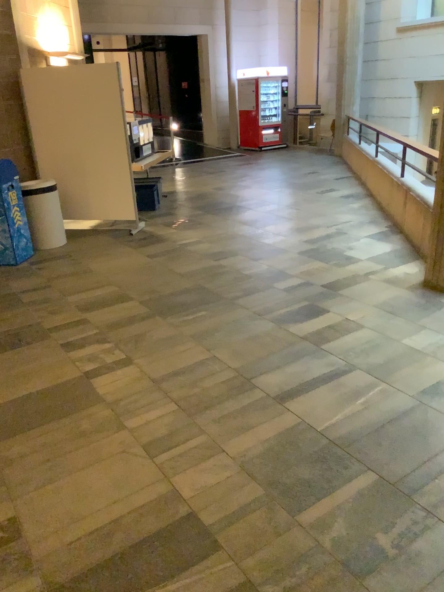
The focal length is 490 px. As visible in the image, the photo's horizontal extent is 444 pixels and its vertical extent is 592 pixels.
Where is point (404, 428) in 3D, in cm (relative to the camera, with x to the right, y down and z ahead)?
(90, 68, 241)

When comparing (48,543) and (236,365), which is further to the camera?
(236,365)

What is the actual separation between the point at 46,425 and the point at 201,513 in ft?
3.41

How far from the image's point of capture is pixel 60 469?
7.43ft

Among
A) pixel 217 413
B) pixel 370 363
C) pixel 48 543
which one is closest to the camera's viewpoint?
pixel 48 543

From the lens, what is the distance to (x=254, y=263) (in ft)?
15.8

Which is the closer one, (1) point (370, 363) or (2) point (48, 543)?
(2) point (48, 543)

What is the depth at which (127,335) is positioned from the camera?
11.5 ft

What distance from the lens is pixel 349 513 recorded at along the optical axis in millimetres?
1953

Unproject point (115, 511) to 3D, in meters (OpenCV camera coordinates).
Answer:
(-0.44, 0.92, 2.03)

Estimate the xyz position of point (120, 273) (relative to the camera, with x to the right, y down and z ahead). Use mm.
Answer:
(-976, -161, 4758)

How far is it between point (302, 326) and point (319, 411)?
99 cm

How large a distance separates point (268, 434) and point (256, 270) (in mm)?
2374

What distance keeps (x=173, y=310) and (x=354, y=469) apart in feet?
6.74

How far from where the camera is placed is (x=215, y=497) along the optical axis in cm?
207

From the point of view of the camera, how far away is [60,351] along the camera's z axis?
3.33m

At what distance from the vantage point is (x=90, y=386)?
9.57 feet

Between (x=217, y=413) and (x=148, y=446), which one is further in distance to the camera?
(x=217, y=413)

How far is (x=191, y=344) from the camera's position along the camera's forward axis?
3.33m

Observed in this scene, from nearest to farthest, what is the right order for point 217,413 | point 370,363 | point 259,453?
1. point 259,453
2. point 217,413
3. point 370,363

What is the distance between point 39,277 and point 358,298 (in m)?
3.00

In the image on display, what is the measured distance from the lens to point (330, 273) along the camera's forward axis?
445 cm

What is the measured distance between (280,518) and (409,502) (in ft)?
1.75
